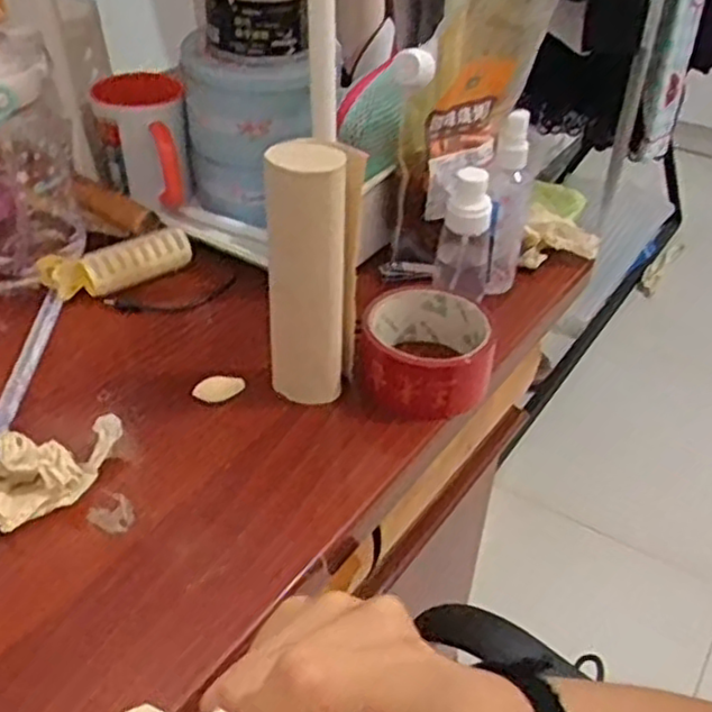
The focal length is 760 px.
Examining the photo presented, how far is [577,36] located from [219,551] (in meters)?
1.027

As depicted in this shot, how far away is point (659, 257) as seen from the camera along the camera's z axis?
2037mm

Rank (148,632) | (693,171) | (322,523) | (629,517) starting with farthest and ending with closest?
(693,171), (629,517), (322,523), (148,632)

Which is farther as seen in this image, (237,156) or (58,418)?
(237,156)

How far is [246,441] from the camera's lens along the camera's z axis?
483mm

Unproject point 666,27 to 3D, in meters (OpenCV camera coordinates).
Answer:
(0.493, -0.520, 1.244)

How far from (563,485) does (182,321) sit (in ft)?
3.911

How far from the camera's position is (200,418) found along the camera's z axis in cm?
49.5

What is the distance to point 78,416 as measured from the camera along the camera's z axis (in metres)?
0.484

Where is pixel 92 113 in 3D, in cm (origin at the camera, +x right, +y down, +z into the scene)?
(-22.8, -20.9, 67.8)

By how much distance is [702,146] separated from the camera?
2.375 metres

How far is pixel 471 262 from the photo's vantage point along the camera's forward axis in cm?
58.9

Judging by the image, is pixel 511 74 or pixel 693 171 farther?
pixel 693 171

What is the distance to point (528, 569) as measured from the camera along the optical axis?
4.600 ft

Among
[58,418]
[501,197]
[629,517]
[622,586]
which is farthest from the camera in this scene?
[629,517]

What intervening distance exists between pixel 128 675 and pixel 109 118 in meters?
0.470

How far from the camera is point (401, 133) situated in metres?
0.567

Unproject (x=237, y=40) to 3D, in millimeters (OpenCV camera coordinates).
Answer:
(-92, -244, 611)

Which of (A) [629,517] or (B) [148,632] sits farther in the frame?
(A) [629,517]

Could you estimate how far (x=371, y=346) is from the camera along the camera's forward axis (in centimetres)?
49.4

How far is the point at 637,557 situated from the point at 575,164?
3.633 feet

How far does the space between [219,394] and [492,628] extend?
0.251 meters

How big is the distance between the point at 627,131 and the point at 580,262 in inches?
33.89
